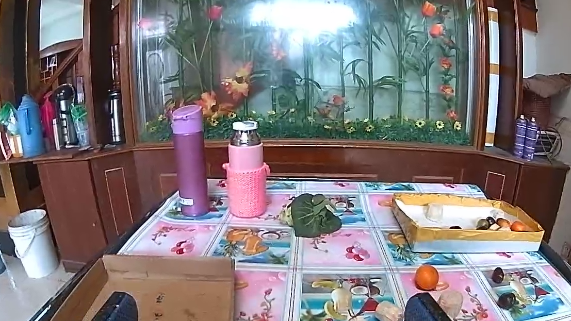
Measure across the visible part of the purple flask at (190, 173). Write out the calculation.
Physical size ≈ 22.8 cm
Edges: (186, 105), (194, 216)
Size in the image = √((194 − 186)² + (216 − 105)²) = 111 px
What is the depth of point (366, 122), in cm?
146.0
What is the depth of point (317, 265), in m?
0.470
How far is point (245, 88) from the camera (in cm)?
141.5
